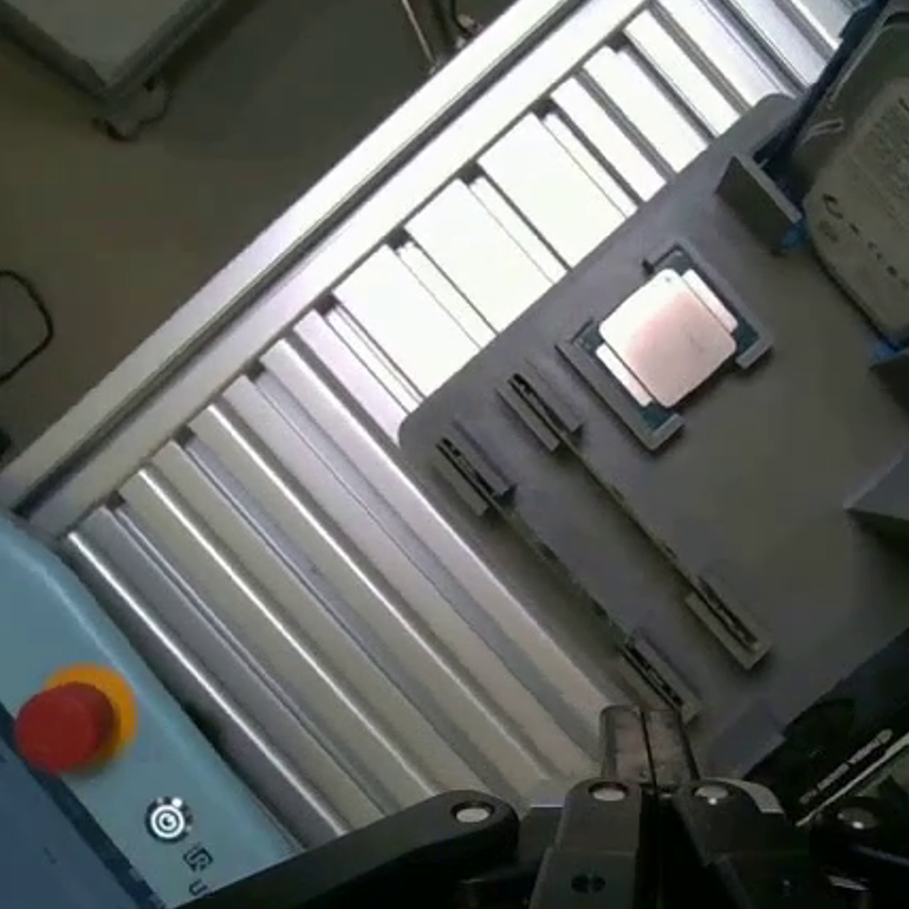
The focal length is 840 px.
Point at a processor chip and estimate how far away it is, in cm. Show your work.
Location: (667, 336)
Edges: (619, 380), (717, 296)
Span in pixels = √((717 − 619)² + (380 − 296)²) = 129 px
Physical span ≈ 4.9 cm
Distance from the camera = focal length × physical span ÷ span in pixels = 840 × 4.9 ÷ 129 = 31.9 cm
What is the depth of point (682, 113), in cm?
33.7
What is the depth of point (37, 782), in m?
0.310
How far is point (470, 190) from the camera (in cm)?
34.1
